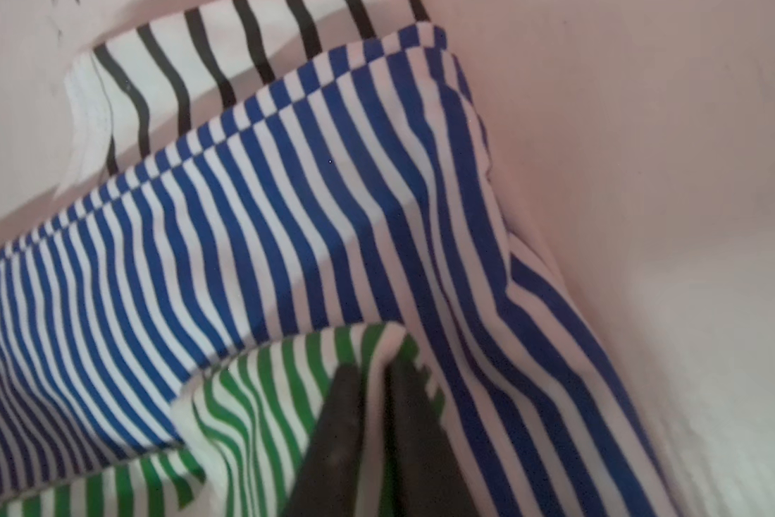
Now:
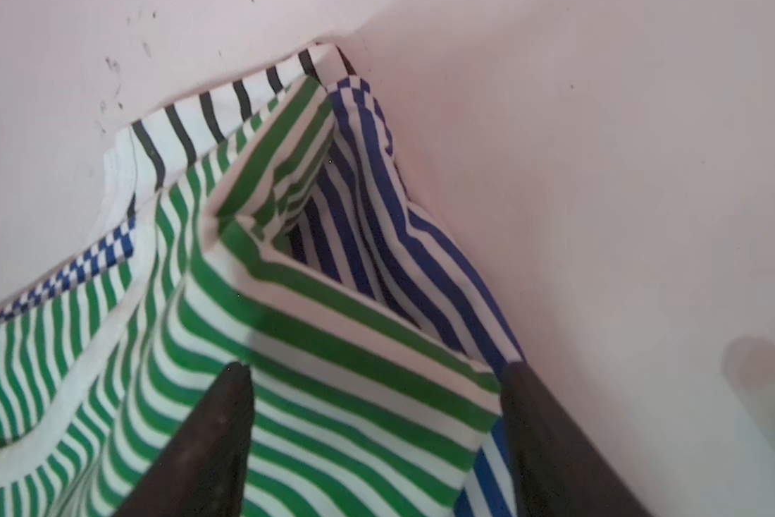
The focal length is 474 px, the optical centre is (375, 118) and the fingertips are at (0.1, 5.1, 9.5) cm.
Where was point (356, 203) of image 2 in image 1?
[433, 241]
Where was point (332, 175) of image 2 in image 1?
[397, 190]
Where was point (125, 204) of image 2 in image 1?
[103, 148]
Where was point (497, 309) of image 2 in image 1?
[631, 408]
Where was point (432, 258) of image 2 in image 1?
[543, 336]
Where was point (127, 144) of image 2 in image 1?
[92, 74]
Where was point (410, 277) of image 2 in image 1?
[511, 360]
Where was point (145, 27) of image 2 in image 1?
out of view
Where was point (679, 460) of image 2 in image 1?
out of view
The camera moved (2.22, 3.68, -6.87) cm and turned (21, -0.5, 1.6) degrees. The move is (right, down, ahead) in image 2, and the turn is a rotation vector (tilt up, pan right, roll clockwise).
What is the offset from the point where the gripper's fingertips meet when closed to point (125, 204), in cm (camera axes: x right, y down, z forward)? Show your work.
Match in image 1: (103, 148)
Lens distortion: small
With the camera's turn undone = (103, 148) rotated by (-21, 0.5, -1.6) degrees = (85, 343)
Shift in y = 343 - 204 = 139 px
Pixels from centre = 343 - 118 = 225 px
Depth = (focal length * move down - pixels from centre * move ahead) / shift = (474 * 3.68 - 225 * (-6.87)) / 139 = (1744.32 - (-1545.75)) / 139 = 3290.07 / 139 = 23.7 cm
Right of the camera ≈ -12.5 cm
Down from the camera ≈ 4.0 cm
From the fingertips = (right, down, depth) - fingertips = (-12.5, 4.0, 23.7) - (0.1, 5.1, 9.5) = (-12.6, -1.1, 14.2) cm
Between the fingers? no
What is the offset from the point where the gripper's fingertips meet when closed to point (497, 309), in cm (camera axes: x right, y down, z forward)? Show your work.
Match in image 1: (631, 408)
Lens distortion: small
With the camera's turn undone = (631, 408) rotated by (-21, 0.5, -1.6) degrees = (754, 726)
Shift in y = 726 - 309 = 417 px
Pixels from centre = 726 - 118 = 608 px
Depth = (focal length * move down - pixels from centre * move ahead) / shift = (474 * 3.68 - 608 * (-6.87)) / 417 = (1744.32 - (-4176.96)) / 417 = 5921.28 / 417 = 14.2 cm
Right of the camera ≈ 3.7 cm
Down from the camera ≈ 5.3 cm
From the fingertips = (right, down, depth) - fingertips = (3.7, 5.3, 14.2) - (0.1, 5.1, 9.5) = (3.6, 0.2, 4.7) cm
Between the fingers? no
